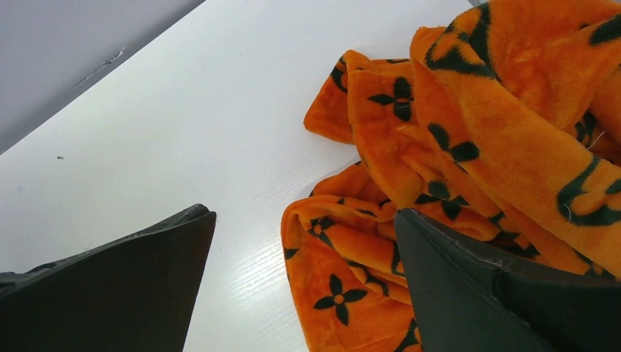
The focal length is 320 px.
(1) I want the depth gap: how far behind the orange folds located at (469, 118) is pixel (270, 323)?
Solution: 159 mm
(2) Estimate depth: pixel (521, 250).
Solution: 251 mm
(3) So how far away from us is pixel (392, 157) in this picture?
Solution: 268 mm
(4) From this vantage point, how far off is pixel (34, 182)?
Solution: 473 mm
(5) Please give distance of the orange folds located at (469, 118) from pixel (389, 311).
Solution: 211 mm
